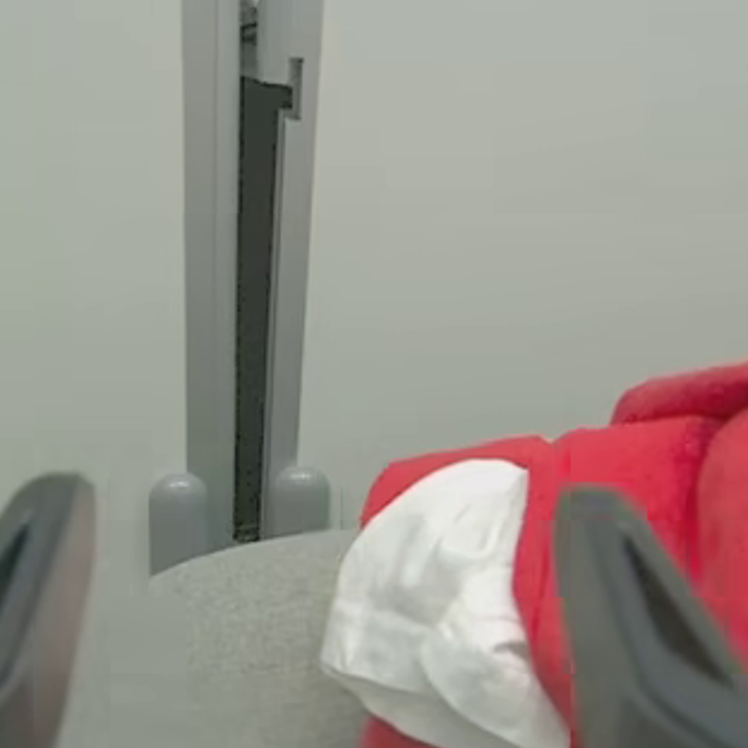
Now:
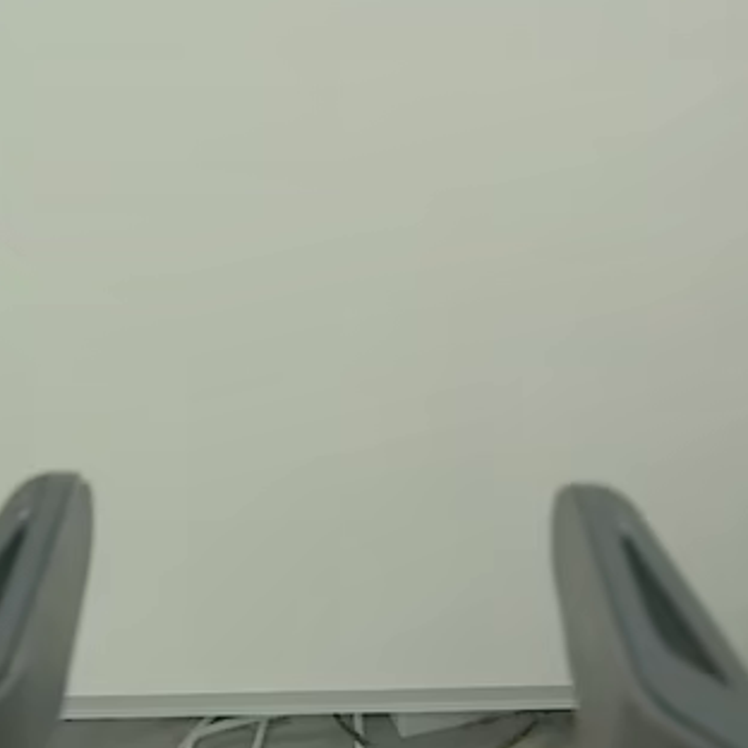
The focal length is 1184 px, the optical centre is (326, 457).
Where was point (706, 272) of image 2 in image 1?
[43, 271]
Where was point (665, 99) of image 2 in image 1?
out of view
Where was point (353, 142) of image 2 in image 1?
out of view
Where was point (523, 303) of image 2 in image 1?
out of view
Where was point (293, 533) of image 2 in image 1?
out of view
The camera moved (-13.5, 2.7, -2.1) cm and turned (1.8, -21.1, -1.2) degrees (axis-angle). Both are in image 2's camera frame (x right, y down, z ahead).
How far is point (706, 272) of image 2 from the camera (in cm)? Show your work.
Match in image 1: (43, 271)
Lens distortion: small
Corrected for the turn = (43, 271) rotated by (-1.8, 21.1, 1.2) degrees = (489, 311)
Shift in x = 489 - 706 = -217 px
Pixels from centre = 489 - 326 = 163 px
Depth = (focal length × move right - pixels from centre × move ahead) / shift = (1184 × (-13.5) - 163 × (-2.1)) / (-217) = (-15984 - (-342.3)) / (-217) = -15641.7 / (-217) = 72.1 cm
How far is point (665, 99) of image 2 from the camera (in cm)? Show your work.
Match in image 1: out of view, so can't triangulate
Estimated depth ≈ 68.0 cm
